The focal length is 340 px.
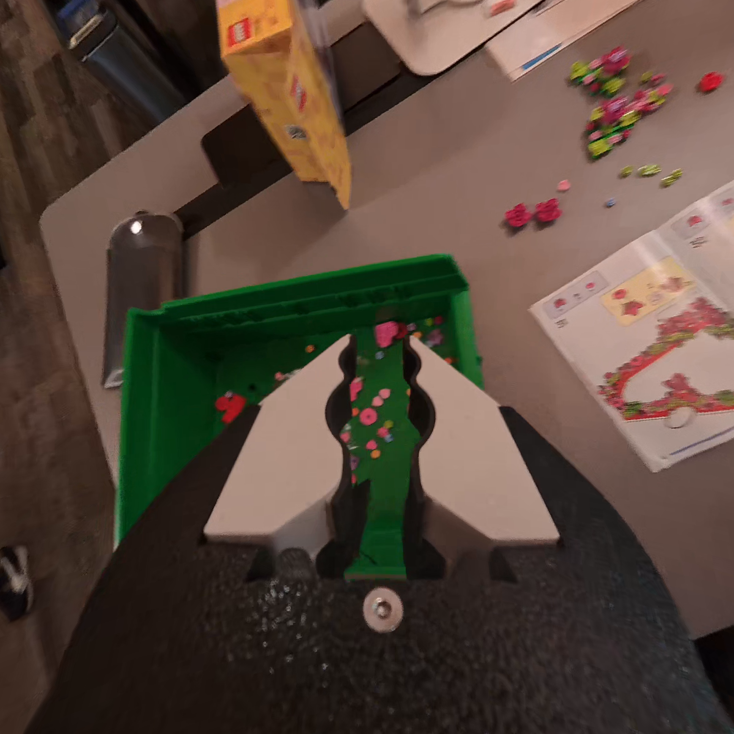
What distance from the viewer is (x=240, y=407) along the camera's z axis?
0.373 metres

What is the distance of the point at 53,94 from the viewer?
189.6 centimetres

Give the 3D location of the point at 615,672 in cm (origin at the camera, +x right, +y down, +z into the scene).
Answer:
(3.2, 4.0, 4.2)

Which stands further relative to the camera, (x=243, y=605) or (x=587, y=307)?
(x=587, y=307)

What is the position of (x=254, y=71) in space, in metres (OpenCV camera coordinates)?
(-0.088, -0.235, 0.280)

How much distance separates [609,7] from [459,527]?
536 millimetres

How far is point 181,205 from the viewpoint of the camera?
449mm

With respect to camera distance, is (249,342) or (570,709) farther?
(249,342)

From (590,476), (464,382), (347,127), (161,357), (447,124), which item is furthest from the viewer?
(347,127)

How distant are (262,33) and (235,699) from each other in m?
0.376

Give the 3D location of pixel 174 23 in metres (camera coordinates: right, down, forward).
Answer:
(-0.940, -1.688, 1.752)

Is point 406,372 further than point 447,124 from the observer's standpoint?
No

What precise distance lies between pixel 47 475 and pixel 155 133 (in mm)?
1649

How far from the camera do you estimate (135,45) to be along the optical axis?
1373 mm

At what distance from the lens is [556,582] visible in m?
0.055

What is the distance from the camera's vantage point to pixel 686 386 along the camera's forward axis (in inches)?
10.46

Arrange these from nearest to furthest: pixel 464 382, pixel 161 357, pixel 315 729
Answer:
1. pixel 315 729
2. pixel 464 382
3. pixel 161 357

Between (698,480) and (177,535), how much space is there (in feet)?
1.190

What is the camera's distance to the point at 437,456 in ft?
0.257

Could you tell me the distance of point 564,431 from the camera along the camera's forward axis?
291mm

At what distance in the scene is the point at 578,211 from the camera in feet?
1.047

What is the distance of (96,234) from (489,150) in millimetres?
510

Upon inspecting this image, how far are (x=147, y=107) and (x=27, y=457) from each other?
1615 millimetres
